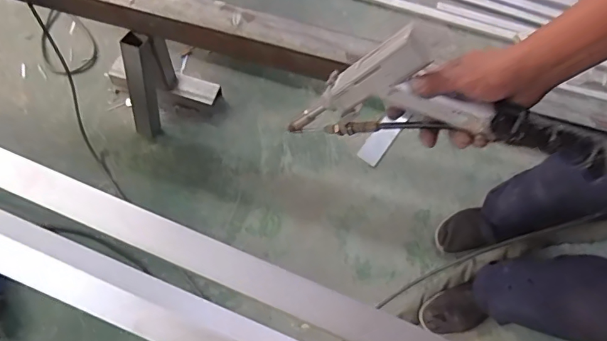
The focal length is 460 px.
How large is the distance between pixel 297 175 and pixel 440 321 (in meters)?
0.505

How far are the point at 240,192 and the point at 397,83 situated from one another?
2.507 feet

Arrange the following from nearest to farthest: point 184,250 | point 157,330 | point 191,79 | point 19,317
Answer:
point 157,330 < point 184,250 < point 19,317 < point 191,79

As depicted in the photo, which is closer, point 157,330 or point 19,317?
point 157,330

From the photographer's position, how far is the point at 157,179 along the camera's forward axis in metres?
1.163

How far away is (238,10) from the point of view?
0.959m

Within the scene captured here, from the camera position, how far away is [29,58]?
1.284 meters

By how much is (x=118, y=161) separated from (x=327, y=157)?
1.807ft

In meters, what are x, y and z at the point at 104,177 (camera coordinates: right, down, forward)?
(-0.507, 0.018, 1.155)

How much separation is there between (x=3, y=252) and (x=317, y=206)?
759 millimetres

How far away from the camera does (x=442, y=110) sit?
1.599 ft

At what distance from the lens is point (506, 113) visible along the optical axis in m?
0.472

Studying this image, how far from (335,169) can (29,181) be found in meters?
0.782

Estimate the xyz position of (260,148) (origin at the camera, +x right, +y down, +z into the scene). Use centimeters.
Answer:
(-11.8, -6.0, 124.2)

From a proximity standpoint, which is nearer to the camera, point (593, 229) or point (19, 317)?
point (593, 229)

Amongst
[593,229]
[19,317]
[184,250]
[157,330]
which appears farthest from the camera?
[19,317]

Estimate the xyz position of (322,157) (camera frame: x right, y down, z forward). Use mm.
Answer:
(52, -34, 1251)

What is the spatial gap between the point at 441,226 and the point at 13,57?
125.3cm

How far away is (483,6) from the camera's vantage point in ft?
4.632

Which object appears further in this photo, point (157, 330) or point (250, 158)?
point (250, 158)

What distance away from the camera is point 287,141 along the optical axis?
1.255 meters

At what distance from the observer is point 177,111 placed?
1253mm

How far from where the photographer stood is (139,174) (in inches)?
45.65
